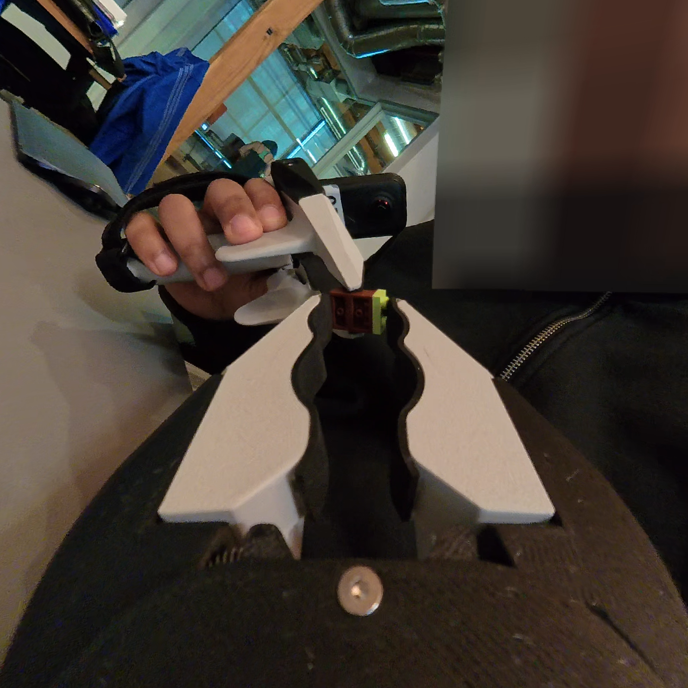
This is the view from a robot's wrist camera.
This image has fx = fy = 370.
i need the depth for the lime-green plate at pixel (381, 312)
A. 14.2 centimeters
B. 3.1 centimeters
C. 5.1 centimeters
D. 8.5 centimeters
A. 14.2 centimeters
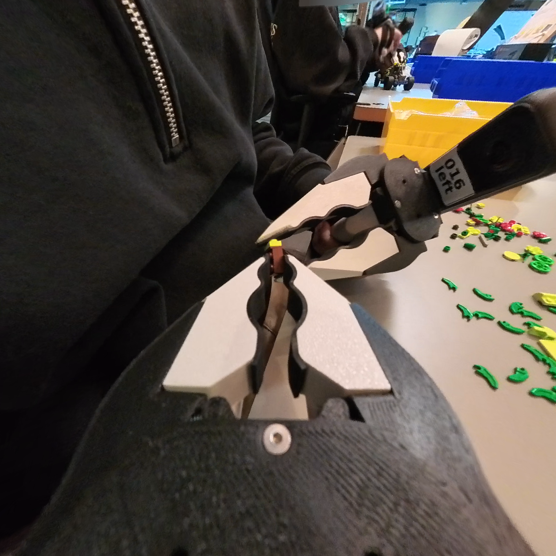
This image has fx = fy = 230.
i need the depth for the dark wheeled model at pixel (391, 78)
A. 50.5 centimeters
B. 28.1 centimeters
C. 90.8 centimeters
C. 90.8 centimeters
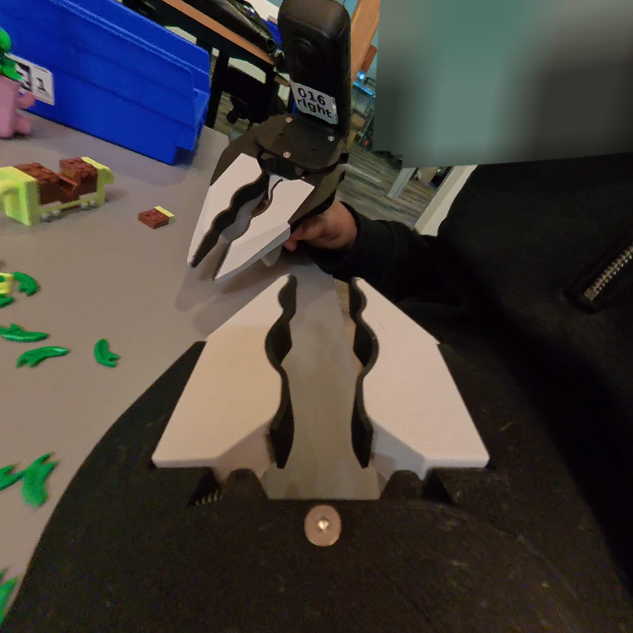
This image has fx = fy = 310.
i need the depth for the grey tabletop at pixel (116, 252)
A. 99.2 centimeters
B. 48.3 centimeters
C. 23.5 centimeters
C. 23.5 centimeters
